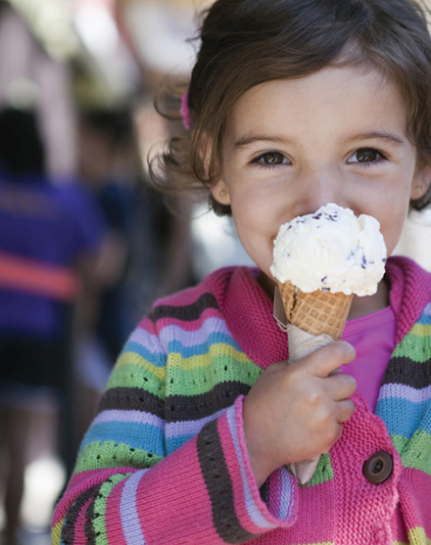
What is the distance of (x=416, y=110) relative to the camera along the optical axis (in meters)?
1.56

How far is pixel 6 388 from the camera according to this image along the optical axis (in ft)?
14.2

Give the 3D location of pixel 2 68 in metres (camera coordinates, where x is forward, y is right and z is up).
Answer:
(6.13, -1.92, 1.84)

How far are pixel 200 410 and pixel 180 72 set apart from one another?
1436 mm

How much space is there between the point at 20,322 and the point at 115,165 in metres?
2.25

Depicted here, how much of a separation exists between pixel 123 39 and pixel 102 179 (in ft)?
22.1

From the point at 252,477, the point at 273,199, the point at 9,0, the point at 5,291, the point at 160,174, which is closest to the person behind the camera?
the point at 252,477

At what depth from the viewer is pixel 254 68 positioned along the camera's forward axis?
59.4 inches

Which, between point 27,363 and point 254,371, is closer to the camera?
point 254,371

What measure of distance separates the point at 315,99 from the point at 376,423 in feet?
2.23

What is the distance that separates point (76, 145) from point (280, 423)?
727 centimetres

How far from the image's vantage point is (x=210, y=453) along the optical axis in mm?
1281

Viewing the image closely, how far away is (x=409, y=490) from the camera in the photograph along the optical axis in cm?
137

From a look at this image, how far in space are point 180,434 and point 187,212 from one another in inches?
116

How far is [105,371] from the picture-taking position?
201 inches

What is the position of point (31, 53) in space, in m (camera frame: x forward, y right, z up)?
(6.91, -1.87, 2.24)

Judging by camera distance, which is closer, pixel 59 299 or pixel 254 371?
pixel 254 371

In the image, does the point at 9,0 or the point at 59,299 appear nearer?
the point at 59,299

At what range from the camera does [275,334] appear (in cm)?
154

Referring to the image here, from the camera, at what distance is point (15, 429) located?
4.45 m

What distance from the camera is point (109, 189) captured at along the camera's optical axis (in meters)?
5.26

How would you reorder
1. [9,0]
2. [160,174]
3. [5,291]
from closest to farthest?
[160,174] → [5,291] → [9,0]

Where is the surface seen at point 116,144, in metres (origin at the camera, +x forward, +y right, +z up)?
(5.94, -0.87, 1.12)
